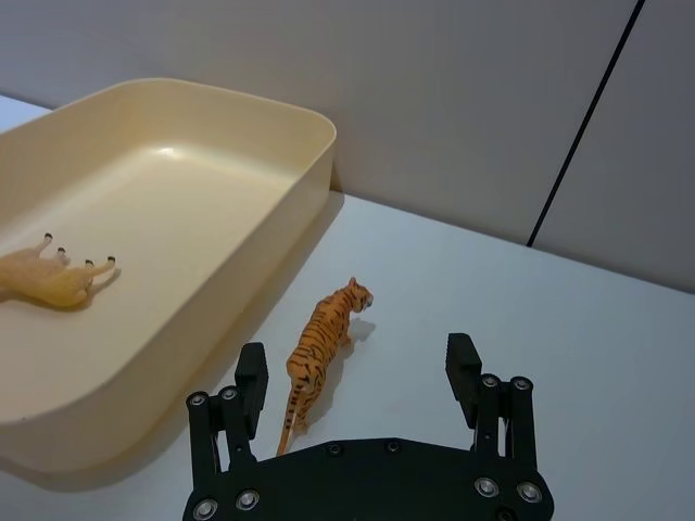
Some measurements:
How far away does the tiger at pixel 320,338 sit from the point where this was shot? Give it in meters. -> 0.259m.
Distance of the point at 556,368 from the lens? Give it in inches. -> 12.5in.
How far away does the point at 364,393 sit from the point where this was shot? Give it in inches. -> 11.7in.
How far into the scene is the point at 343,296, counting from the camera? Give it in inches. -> 11.2in.
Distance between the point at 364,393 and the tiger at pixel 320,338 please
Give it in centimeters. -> 6.5cm.
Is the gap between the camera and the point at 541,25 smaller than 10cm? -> No.
